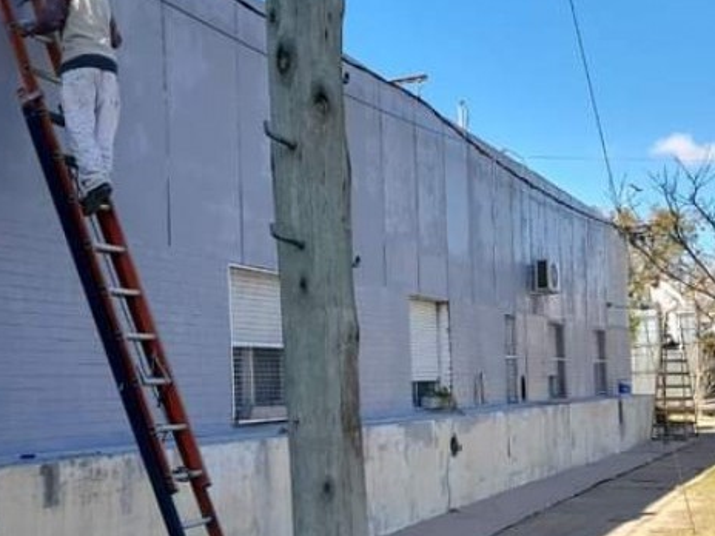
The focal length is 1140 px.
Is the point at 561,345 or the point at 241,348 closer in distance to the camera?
the point at 241,348

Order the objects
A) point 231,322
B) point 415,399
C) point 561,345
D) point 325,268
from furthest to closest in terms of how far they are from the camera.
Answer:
point 561,345
point 415,399
point 231,322
point 325,268

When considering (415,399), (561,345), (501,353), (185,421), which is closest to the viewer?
(185,421)

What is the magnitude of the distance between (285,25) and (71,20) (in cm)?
355

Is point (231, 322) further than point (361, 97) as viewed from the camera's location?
No

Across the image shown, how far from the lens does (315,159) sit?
169 inches

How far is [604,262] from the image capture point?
2740cm

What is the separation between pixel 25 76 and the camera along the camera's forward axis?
7.41 m

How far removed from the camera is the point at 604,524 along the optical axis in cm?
1359

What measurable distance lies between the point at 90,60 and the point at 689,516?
9665 millimetres

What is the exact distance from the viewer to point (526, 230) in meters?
20.8

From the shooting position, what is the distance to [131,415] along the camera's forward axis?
6984mm

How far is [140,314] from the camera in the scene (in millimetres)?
7327

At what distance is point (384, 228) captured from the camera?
14.2 m

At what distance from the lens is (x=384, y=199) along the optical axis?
14277 mm

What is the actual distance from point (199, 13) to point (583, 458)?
1409 centimetres

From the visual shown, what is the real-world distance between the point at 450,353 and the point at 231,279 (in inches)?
249

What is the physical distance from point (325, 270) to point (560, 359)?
19.1 meters

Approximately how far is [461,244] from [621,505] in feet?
14.4

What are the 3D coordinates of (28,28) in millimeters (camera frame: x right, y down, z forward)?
(-2166, -1577, 7486)

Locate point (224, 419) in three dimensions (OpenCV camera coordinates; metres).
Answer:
(-1.19, 1.35, 10.13)

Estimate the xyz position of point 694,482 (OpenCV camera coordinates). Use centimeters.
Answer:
(534, 341, 1826)

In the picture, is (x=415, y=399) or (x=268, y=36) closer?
(x=268, y=36)
